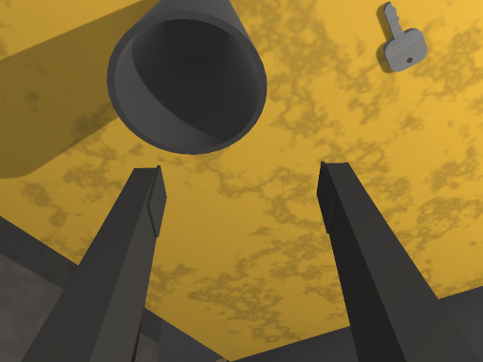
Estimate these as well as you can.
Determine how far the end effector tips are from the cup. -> 12.4 cm.
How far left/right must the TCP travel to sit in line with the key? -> Right: 10.7 cm.
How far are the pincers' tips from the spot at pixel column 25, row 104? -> 21.2 cm.
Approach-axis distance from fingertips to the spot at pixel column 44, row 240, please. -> 14.4 cm.
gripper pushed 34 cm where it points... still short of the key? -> No.
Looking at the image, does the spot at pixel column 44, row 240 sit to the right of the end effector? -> No.
